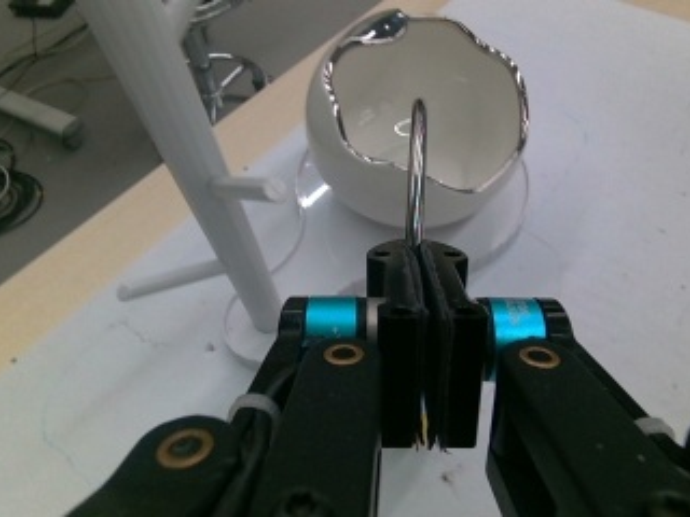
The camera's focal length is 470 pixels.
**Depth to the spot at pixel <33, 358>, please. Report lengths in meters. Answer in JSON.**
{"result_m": 0.296}

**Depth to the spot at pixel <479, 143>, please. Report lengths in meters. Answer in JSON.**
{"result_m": 0.298}

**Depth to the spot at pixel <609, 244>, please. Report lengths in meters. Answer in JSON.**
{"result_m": 0.310}

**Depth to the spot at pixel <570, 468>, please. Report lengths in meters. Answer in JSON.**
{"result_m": 0.049}

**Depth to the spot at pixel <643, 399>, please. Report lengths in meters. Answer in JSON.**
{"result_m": 0.253}

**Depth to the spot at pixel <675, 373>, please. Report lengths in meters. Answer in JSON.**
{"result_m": 0.259}

